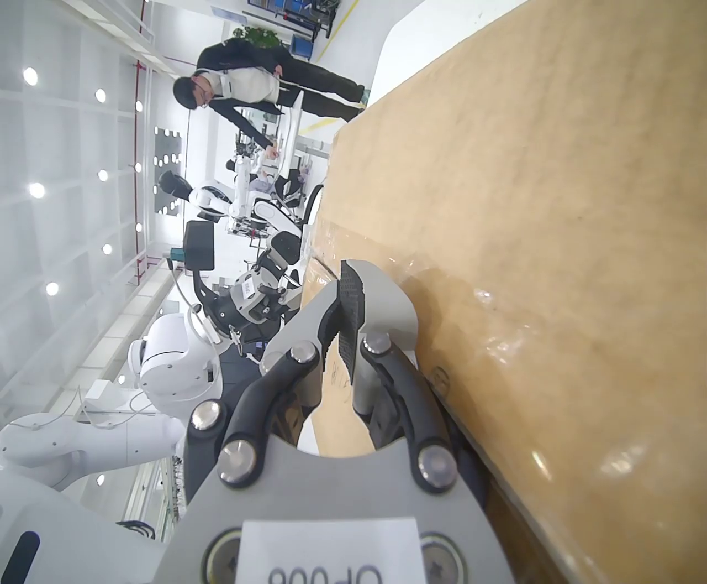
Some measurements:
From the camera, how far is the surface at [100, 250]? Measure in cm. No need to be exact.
487cm

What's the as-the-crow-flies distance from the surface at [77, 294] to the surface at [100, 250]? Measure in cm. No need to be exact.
97cm

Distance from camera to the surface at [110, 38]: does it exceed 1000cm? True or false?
false

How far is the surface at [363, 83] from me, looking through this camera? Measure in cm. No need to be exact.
242cm

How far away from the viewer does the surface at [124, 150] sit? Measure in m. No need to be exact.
5.26m

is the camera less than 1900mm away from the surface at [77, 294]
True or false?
false

